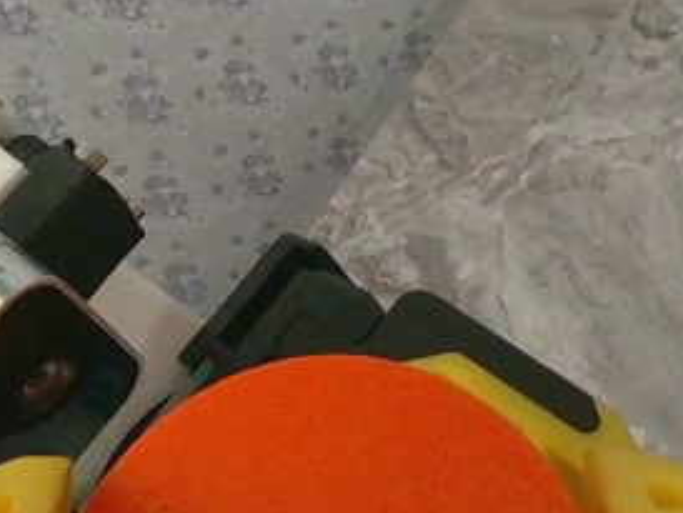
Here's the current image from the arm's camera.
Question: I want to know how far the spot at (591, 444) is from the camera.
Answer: 6.0 inches

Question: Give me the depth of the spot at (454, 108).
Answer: 29.7 inches

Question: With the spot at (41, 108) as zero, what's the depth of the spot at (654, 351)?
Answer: -7.8 inches

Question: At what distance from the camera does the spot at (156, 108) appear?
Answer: 31.0 inches

